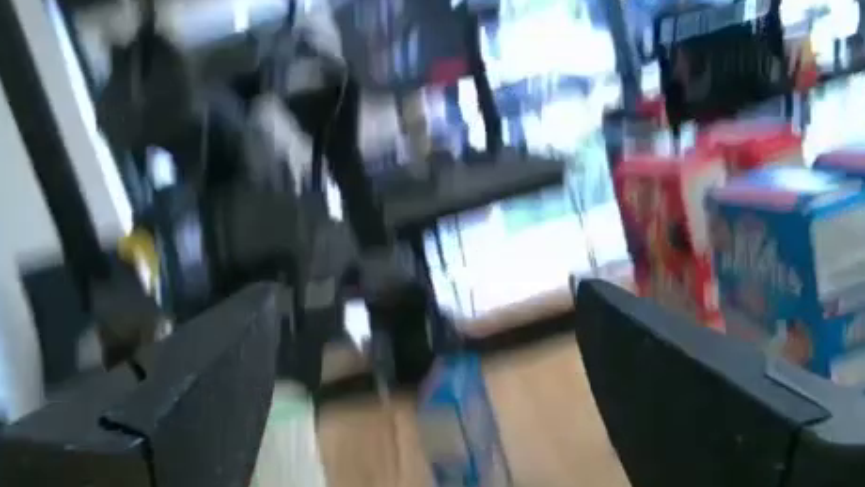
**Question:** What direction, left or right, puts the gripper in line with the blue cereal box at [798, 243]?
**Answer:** right

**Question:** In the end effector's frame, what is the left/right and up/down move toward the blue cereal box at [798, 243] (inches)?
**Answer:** 7.7 right, 2.7 down

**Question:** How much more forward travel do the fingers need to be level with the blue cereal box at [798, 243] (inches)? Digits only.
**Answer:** 6.9

